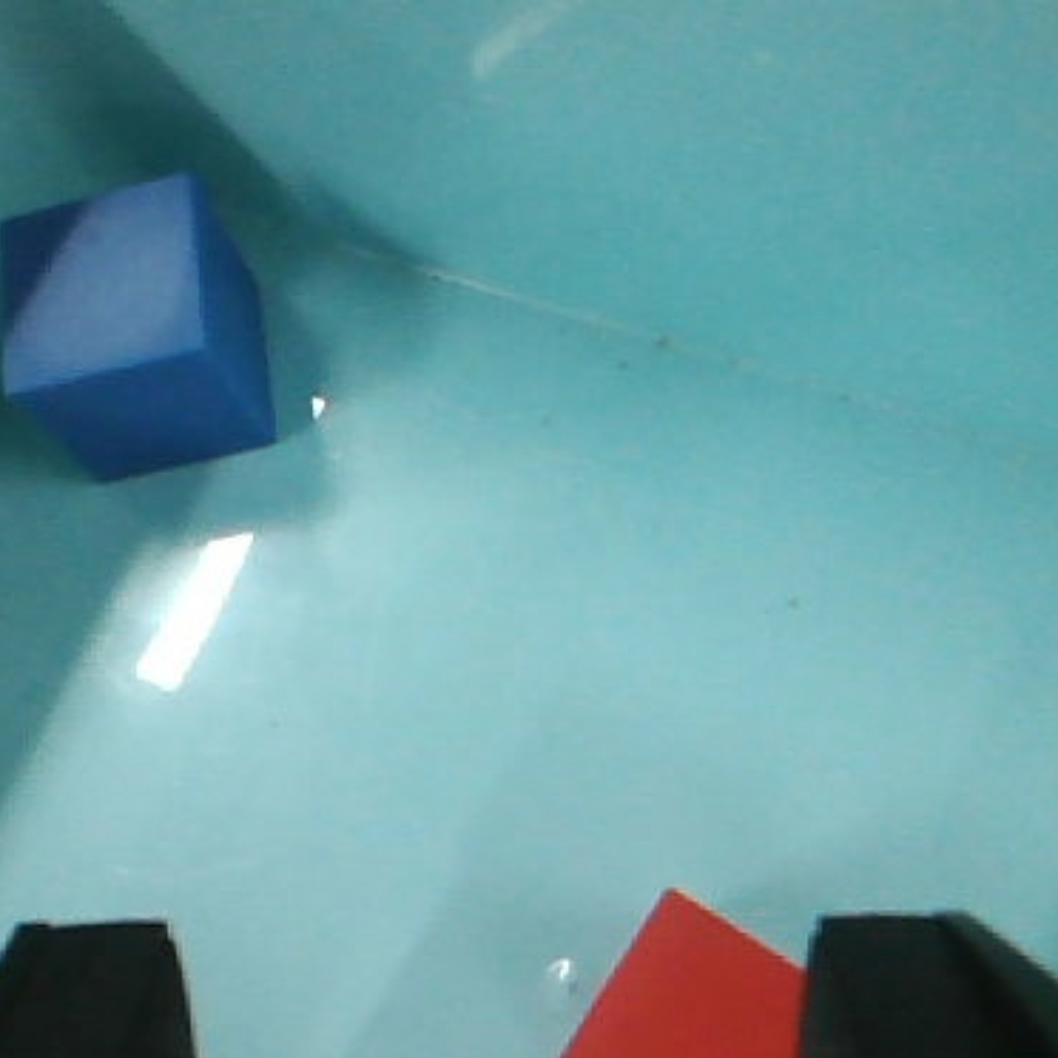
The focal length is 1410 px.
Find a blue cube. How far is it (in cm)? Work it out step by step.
Position in the image: (132, 300)
Opposite edges: (99, 198), (159, 468)
Apparent size = sqrt((159 - 99)^2 + (468 - 198)^2) = 277 px
Actual size ≈ 4.8 cm
Distance from the camera = focal length * actual size / apparent size = 1410 * 4.8 / 277 = 24.4 cm
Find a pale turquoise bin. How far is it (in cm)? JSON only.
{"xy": [826, 496], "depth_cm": 24.3}
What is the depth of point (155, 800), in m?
0.246
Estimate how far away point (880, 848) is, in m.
0.222
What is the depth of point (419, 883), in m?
0.233
